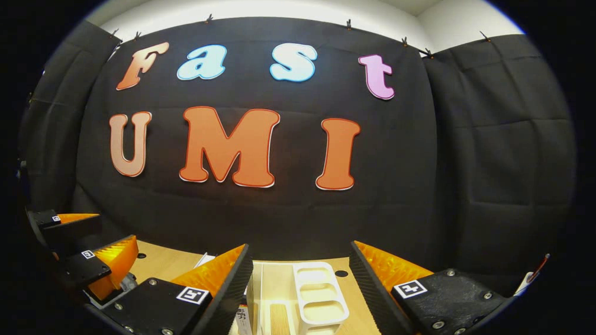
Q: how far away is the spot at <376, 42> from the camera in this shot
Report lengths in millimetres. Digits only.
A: 700
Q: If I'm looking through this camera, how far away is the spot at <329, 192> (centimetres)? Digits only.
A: 69.0
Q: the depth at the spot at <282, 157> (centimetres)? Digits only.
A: 65.0
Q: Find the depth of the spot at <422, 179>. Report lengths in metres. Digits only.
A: 0.757
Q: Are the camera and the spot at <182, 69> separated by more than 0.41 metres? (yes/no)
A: yes
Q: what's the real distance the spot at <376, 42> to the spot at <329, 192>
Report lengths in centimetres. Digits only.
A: 86.9
